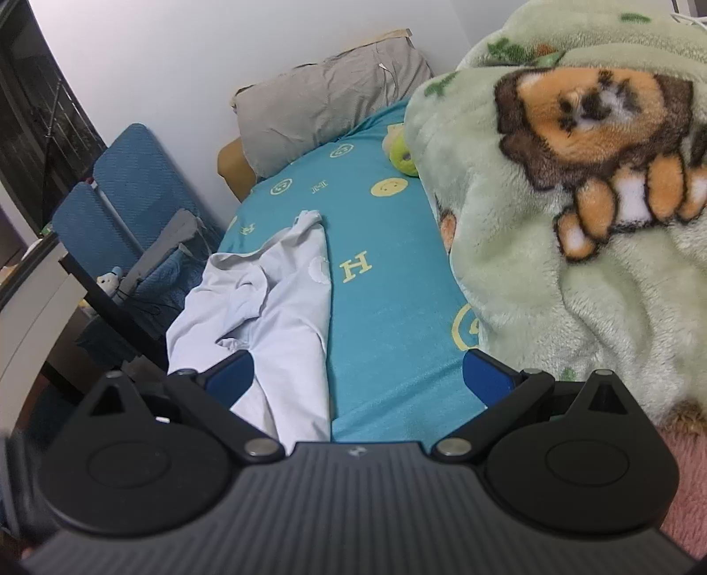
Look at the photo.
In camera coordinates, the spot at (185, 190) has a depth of 121 cm.
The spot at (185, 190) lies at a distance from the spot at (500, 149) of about 133 cm.
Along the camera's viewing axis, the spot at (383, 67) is 89 cm out.
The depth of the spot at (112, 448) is 4 cm.
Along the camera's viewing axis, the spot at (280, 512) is 4 cm out.
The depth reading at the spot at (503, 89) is 20 cm.
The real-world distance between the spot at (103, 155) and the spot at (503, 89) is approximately 153 cm.
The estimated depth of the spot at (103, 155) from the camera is 104 cm.
